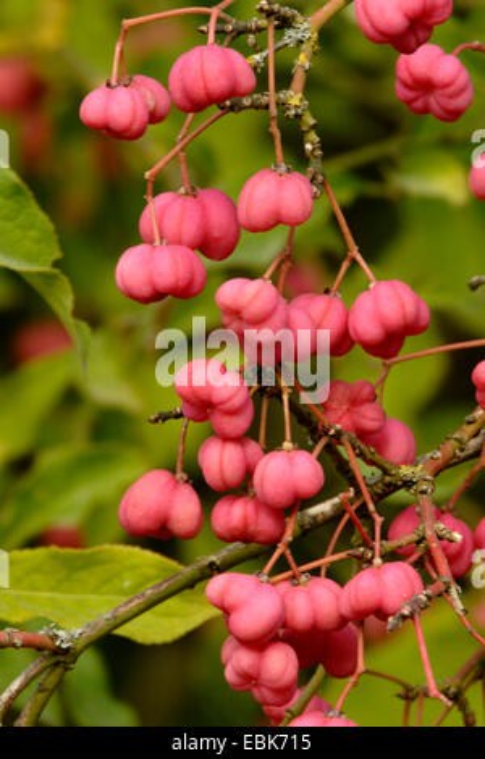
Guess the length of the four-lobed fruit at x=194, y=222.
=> 0.013 m.
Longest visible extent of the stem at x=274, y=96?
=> 0.019 m.
